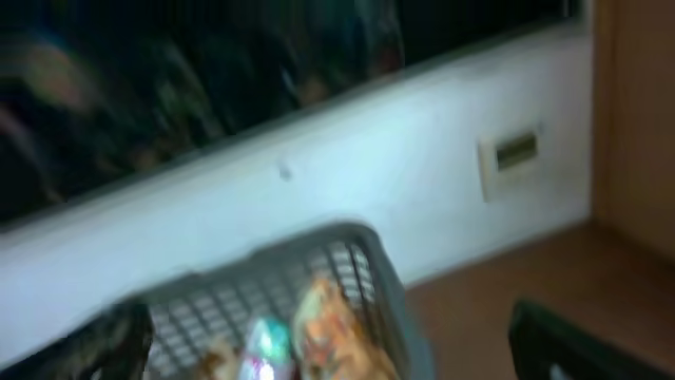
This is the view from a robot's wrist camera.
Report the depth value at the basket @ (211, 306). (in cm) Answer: The camera is 50 cm from the basket @ (211, 306).
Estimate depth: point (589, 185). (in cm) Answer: 68 cm.
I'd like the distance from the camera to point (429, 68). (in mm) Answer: Close to 567 mm.
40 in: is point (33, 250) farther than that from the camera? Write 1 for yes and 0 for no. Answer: 0
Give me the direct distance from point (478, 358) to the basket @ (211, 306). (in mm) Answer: approx 422 mm
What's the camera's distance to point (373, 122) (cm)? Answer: Its depth is about 56 cm.
